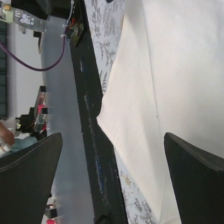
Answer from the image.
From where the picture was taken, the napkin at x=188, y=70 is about 17.1 centimeters away.
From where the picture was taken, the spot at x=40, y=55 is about 98.8 centimeters away.
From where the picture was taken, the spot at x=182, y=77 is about 17.7 centimeters away.
